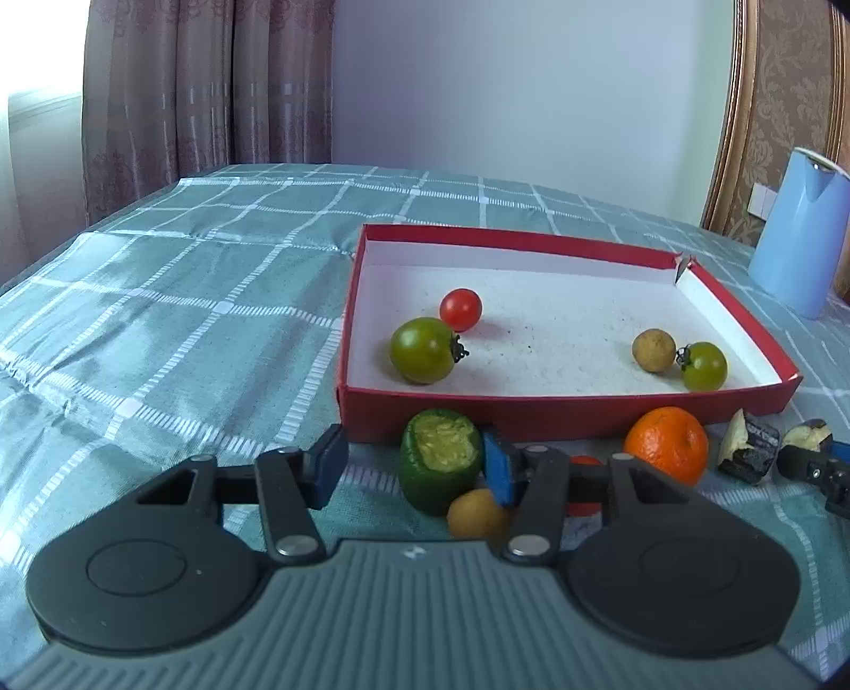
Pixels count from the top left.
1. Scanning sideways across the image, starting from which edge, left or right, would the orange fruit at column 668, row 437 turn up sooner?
right
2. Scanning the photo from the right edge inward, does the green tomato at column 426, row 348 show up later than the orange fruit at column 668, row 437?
yes
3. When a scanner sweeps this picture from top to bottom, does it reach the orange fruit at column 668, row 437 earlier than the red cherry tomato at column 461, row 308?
no
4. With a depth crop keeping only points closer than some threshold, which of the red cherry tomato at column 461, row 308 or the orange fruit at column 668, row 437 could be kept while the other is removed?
the orange fruit
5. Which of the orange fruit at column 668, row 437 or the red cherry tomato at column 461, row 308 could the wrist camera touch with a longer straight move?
the red cherry tomato
